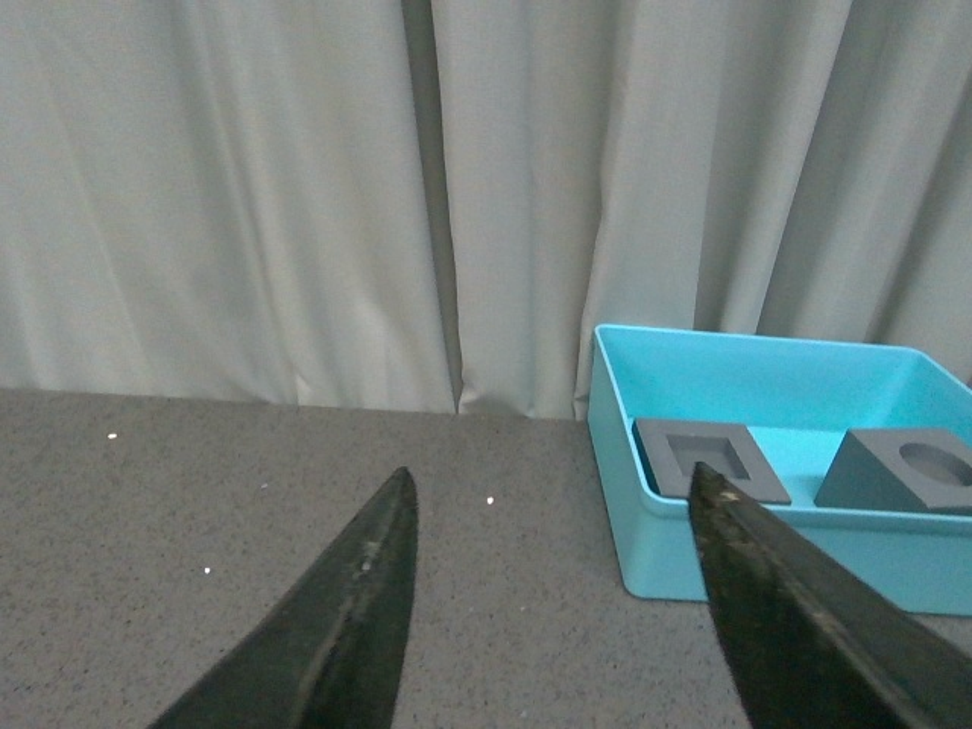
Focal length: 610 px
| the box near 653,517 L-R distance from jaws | right 95 millimeters |
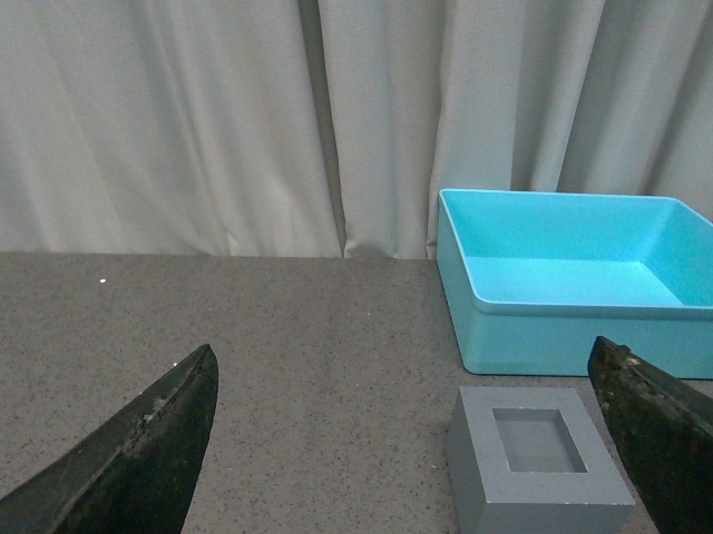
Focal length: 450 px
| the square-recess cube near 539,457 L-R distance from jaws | right 118 millimeters |
